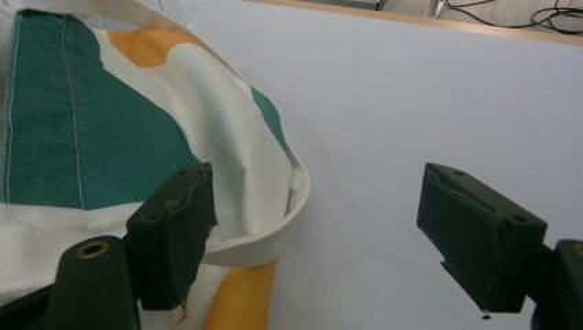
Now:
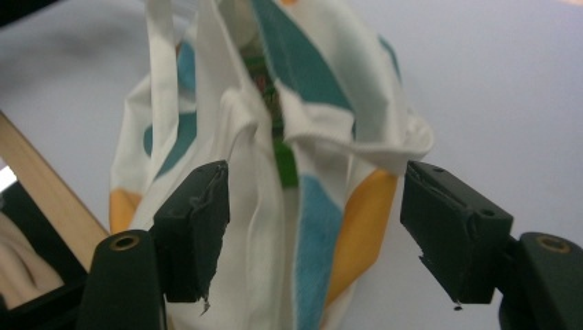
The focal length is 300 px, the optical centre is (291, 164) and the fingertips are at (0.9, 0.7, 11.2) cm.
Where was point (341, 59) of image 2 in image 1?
[207, 121]
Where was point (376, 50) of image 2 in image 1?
[237, 107]
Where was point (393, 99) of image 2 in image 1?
[252, 165]
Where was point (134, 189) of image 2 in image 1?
out of view
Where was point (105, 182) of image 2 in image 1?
out of view
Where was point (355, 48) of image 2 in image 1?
[216, 109]
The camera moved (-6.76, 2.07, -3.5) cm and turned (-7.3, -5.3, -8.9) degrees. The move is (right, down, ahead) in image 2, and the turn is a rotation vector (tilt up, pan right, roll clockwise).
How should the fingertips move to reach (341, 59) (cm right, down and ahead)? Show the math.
In image 1: (207, 121)
Lens distortion: small
With the camera's turn undone = (207, 121) rotated by (7.3, 5.3, 8.9) degrees = (245, 72)
Disparity in x = 245 - 341 = -96 px
Pixels from centre = 245 - 291 = -46 px
Depth = (focal length × move right - pixels from centre × move ahead) / disparity = (300 × (-6.76) - (-46) × (-3.5)) / (-96) = (-2028 - 161) / (-96) = -2189 / (-96) = 22.8 cm
Right of the camera = (x - centre x) × depth / focal length = (341 - 291) × 22.8 / 300 = 3.8 cm
Down from the camera = (y - centre y) × depth / focal length = (59 - 164) × 22.8 / 300 = -8.0 cm
Offset = (right, down, depth) - fingertips = (3.8, -8.0, 22.8) - (0.9, 0.7, 11.2) = (2.9, -8.7, 11.6) cm
Would closing now pinch that exact spot? no
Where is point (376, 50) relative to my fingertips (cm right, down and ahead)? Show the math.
In image 1: (237, 107)
Lens distortion: small
With the camera's turn undone = (237, 107) rotated by (7.3, 5.3, 8.9) degrees = (276, 61)
Disparity in x = 276 - 376 = -100 px
Pixels from centre = 276 - 291 = -15 px
Depth = (focal length × move right - pixels from centre × move ahead) / disparity = (300 × (-6.76) - (-15) × (-3.5)) / (-100) = (-2028 - 52.5) / (-100) = -2080.5 / (-100) = 20.8 cm
Right of the camera = (x - centre x) × depth / focal length = (376 - 291) × 20.8 / 300 = 5.9 cm
Down from the camera = (y - centre y) × depth / focal length = (50 - 164) × 20.8 / 300 = -7.9 cm
Offset = (right, down, depth) - fingertips = (5.9, -7.9, 20.8) - (0.9, 0.7, 11.2) = (5.0, -8.6, 9.6) cm
Would closing now pinch that exact spot? no
